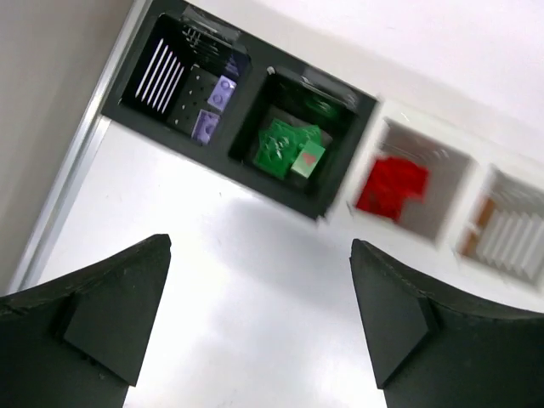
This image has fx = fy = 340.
- Could you work out the distance between the black container at [333, 189] and the spot at pixel [192, 303] in cm?
- About 23.7cm
- Could you work out the distance between the spot at pixel [17, 116] and the joined white containers at [442, 225] in cm?
- About 40.5cm
- Could you work out the distance between the spot at pixel [482, 51] and the spot at pixel [359, 31] in cm?
- About 14.4cm
- Could you work out the distance between the spot at pixel [434, 48] and the spot at pixel [269, 57] in cm?
- About 23.7cm
- If you measured from the camera, would the spot at pixel [359, 31] or the joined white containers at [442, 225] be closer?
- The joined white containers at [442, 225]
- For this photo, is the spot at pixel [269, 57] or the spot at pixel [482, 51] closer to the camera?
- The spot at pixel [269, 57]
- Between the black container at [333, 189] and the spot at pixel [192, 303], what's closest to the camera?
- The black container at [333, 189]
- Where along the depth axis is the spot at pixel [17, 116], counting from the camera in cm?
- About 32.6cm
